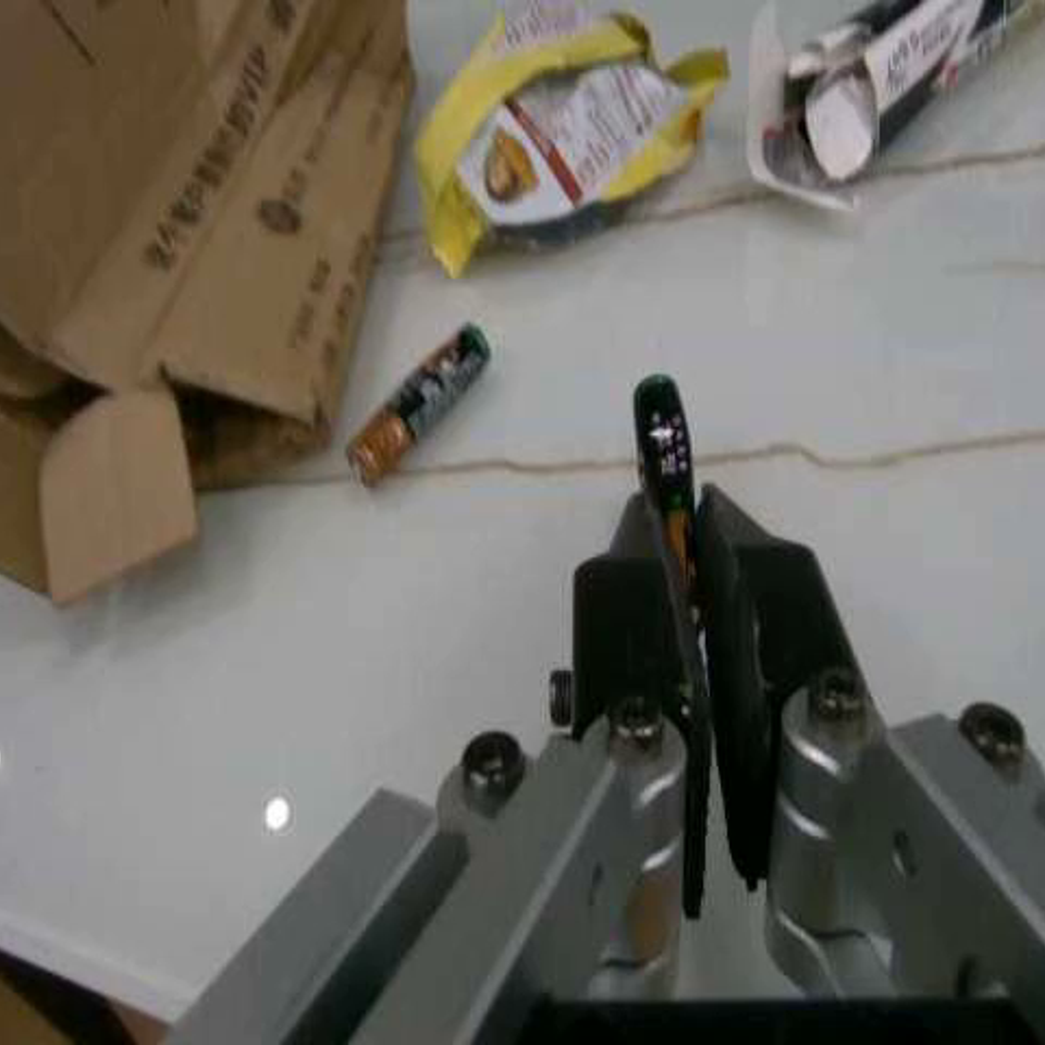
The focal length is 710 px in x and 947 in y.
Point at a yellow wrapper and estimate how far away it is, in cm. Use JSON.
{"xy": [556, 118], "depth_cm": 20.8}
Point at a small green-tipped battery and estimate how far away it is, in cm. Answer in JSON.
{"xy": [665, 460], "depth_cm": 13.8}
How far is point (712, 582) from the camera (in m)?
0.119
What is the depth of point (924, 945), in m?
0.073
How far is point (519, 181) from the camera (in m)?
0.204
